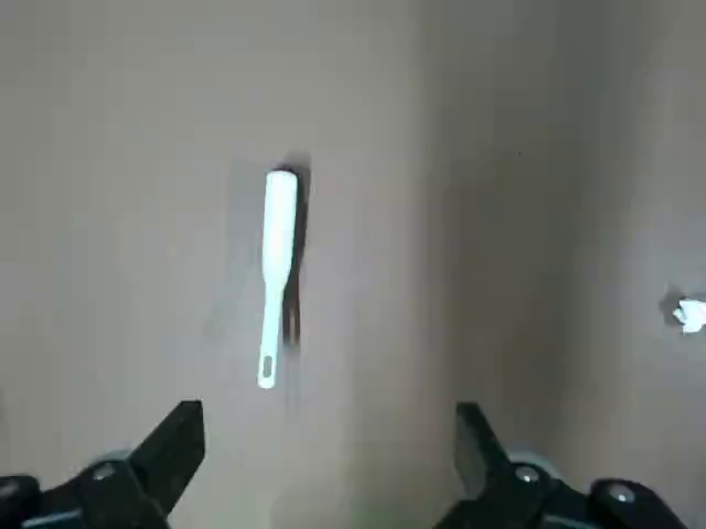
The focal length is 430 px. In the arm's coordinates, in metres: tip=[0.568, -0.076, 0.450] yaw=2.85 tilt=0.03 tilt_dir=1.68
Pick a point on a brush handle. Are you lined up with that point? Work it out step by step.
Brush handle: pixel (273, 297)
Going straight down, the gripper lands at: (351, 258)
Offset right in the image: about -0.105 m
Offset up in the image: about -0.049 m
Image right, in the arm's axes = (cos(yaw), sin(yaw)) = (cos(2.85), sin(2.85)) = (-0.958, 0.287)
Image up, in the arm's axes = (-sin(yaw), cos(yaw)) = (-0.287, -0.958)
Move = offset right * image right + offset up * image up = -0.105 * (-0.958, 0.287) + (-0.049) * (-0.287, -0.958) = (0.115, 0.017) m
Goal = tip + move = (0.568, -0.076) + (0.115, 0.017) = (0.683, -0.059) m
Length of the move = sqrt(0.115^2 + 0.017^2) = 0.116 m
Lined up (within 0.02 m)? 0.116 >= 0.02, so no
